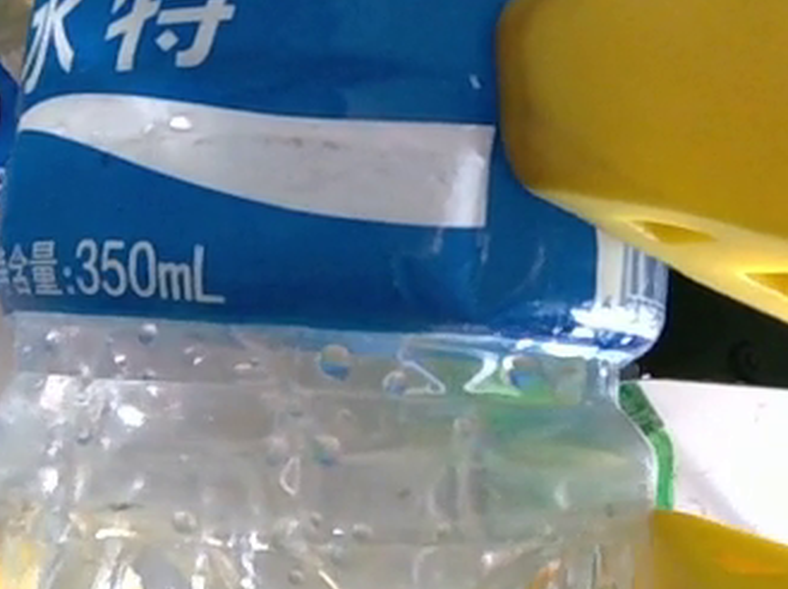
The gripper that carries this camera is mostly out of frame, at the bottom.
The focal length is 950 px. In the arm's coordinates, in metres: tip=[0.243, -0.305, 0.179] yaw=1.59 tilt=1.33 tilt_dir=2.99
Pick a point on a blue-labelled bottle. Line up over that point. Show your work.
Blue-labelled bottle: pixel (322, 482)
Where the gripper would land: (325, 566)
Gap right in the image ≈ -0.013 m
Gap up in the image ≈ -0.005 m, ignoring height (the point only appears above the landing spot because of the viewpoint)
Image right, in the arm's axes = (cos(yaw), sin(yaw)) = (cos(1.59), sin(1.59)) = (-0.019, 1.000)
Image up, in the arm's axes = (-sin(yaw), cos(yaw)) = (-1.000, -0.019)
Move = gap right × image right + gap up × image up = -0.013 × (-0.019, 1.000) + (-0.005) × (-1.000, -0.019) = (0.005, -0.013) m
Target = tip + move = (0.243, -0.305) + (0.005, -0.013) = (0.248, -0.318) m
Distance to move = √(0.005² + (-0.013)²) = 0.014 m
Lined up already (within 0.02 m)? 0.014 < 0.02, so yes
